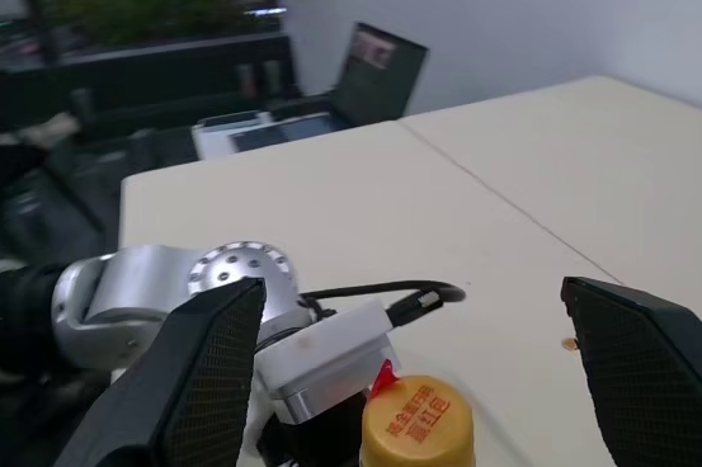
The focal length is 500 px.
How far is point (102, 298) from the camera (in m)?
0.25
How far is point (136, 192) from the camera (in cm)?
64.3
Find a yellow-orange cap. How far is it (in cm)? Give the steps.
Position in the image: (418, 465)
Opposite edges: (362, 442), (472, 442)
Apparent size = 472 - 362 = 110 px
True size ≈ 2.7 cm
Depth = focal length * true size / apparent size = 500 * 2.7 / 110 = 12.3 cm
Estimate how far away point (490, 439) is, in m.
0.30
